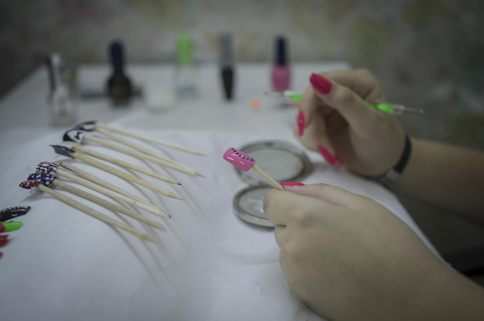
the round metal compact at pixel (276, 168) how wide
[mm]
72
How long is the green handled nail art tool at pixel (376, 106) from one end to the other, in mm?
126
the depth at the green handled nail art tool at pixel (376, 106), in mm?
385
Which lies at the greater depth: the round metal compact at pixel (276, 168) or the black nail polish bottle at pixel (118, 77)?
black nail polish bottle
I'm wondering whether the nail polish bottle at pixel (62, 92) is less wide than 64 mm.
yes
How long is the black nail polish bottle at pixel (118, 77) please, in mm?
73
